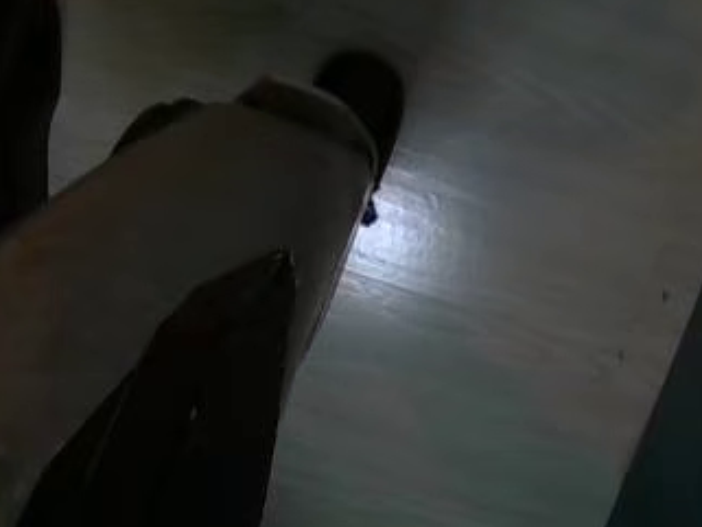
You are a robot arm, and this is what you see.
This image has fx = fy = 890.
Not the pixel distance, the real one: how far is the spot at [670, 313] from the spot at [611, 204] (centimetres)?
approximately 8.7 cm
I want to know how far the spot at [670, 313] is from the camera. Report lengths in centimetres.
approximately 58.6 cm
depth check: the spot at [611, 204] beyond the spot at [206, 305]? (Y/N)
Y
How far away from the viewer does the spot at [420, 154] sit (centimetres)?
approximately 58.0 cm
does the spot at [525, 344] exceed 100 cm in distance from the camera
(Y/N)
N
Let me know the depth of the spot at [659, 228]. Report lengths in centimetres.
approximately 57.3 cm
